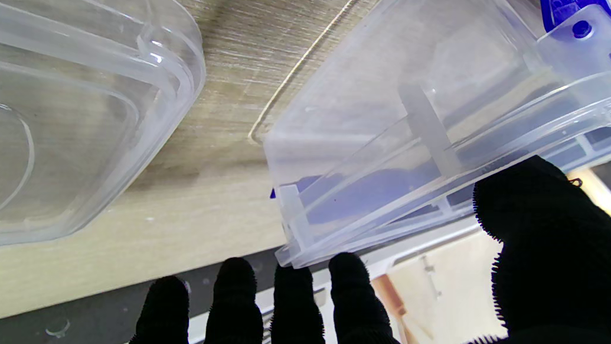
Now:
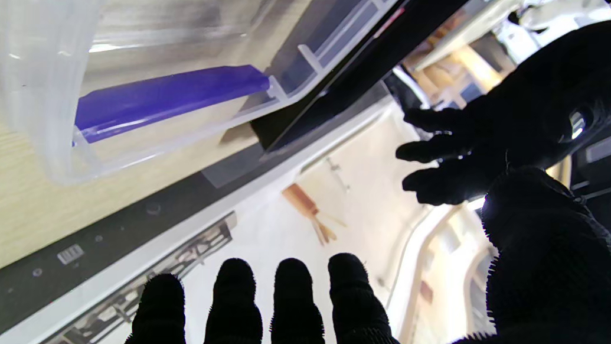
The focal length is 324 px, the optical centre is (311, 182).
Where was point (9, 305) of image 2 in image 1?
[120, 323]
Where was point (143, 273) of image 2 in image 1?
hidden
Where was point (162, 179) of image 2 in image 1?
[275, 241]
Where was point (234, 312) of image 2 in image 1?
on the gripper
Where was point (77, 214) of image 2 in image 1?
[202, 256]
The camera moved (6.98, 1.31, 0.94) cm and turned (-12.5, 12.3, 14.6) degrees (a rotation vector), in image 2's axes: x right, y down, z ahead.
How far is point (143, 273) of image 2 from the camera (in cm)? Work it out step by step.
Same point in image 1: hidden, so can't triangulate
Estimated depth ~ 45.9 cm
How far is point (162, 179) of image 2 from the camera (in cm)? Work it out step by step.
Same point in image 1: (275, 241)
Lens distortion: small
With the camera's turn undone = (275, 241) rotated by (12.5, -12.3, -14.6) degrees = (211, 188)
Disparity in x = 211 - 162 = 49 px
Pixels from centre = 211 - 311 = -100 px
Depth = (focal length * move right - pixels from centre * move ahead) / disparity = (324 * 6.98 - (-100) * 0.94) / 49 = (2261.52 - (-94)) / 49 = 2355.52 / 49 = 48.1 cm
